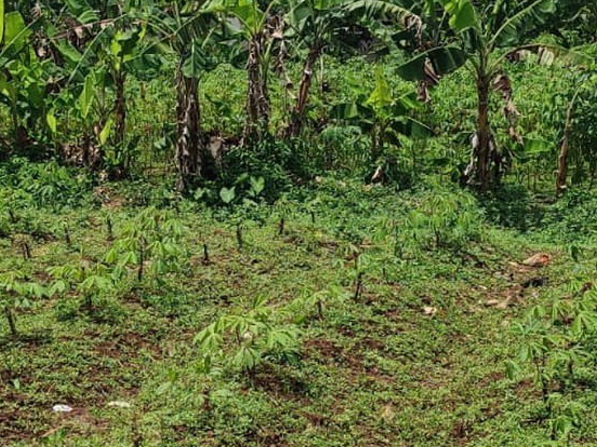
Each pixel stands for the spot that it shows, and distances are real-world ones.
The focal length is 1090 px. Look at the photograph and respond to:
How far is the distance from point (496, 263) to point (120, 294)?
11.1 feet

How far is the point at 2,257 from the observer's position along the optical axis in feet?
28.6

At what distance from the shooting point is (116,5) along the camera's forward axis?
547 inches

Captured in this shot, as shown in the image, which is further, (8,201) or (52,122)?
(52,122)

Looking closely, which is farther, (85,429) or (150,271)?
(150,271)

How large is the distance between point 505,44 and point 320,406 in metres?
6.67

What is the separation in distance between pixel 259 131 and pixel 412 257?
4.07m

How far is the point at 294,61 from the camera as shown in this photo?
13956 millimetres

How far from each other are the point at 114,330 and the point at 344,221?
3.89 m

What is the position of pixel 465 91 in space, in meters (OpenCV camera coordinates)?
(2.11, -1.68, 13.76)

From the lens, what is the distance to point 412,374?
6774 millimetres

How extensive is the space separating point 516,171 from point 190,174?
3748 mm

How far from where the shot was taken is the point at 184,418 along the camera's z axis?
5470mm

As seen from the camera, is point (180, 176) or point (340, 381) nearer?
point (340, 381)

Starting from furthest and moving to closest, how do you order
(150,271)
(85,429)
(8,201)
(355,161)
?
(355,161) → (8,201) → (150,271) → (85,429)

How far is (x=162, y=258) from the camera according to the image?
26.6 feet

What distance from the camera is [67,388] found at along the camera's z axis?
6207 mm

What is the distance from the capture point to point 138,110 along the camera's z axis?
13.6m

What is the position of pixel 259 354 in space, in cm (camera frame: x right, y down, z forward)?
(-21, 71, 592)

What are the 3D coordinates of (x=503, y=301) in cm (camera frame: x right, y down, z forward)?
(158, 60, 843)

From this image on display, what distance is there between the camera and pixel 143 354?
22.5 ft

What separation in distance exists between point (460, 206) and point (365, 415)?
5059mm

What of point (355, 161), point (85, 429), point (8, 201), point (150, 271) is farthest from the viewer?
point (355, 161)
